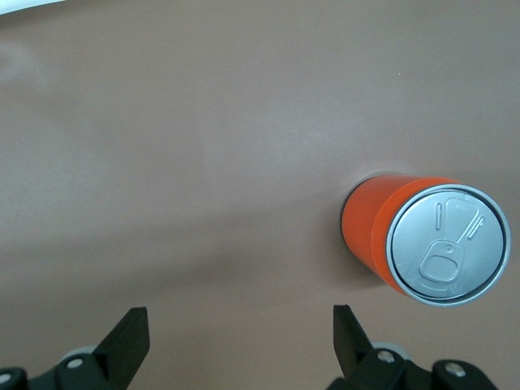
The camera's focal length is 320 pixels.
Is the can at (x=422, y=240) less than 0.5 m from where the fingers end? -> Yes.
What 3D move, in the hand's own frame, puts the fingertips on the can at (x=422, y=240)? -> Right by 0.225 m, down by 0.028 m, forward by 0.245 m.
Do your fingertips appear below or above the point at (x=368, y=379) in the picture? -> Above.
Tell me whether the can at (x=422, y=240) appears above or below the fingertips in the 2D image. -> Above.
